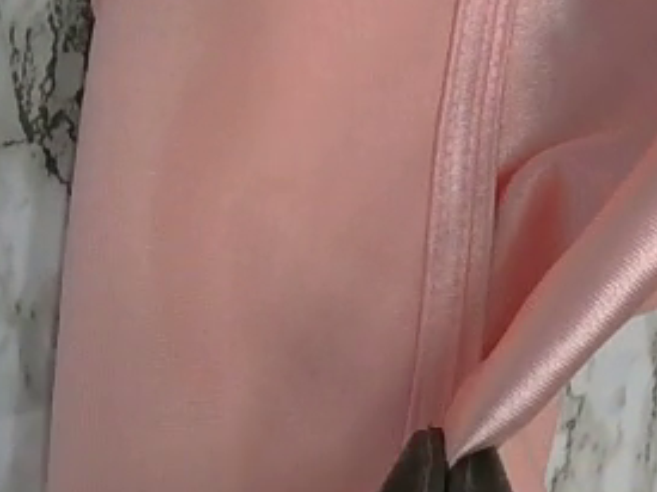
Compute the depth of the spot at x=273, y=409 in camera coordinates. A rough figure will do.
7 in.
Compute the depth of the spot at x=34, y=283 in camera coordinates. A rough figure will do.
6 in.
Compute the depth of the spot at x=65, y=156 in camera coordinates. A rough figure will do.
6 in.
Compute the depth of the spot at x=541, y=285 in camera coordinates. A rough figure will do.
6 in.
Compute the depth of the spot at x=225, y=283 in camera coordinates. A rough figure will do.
6 in.
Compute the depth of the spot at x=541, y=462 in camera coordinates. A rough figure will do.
8 in.
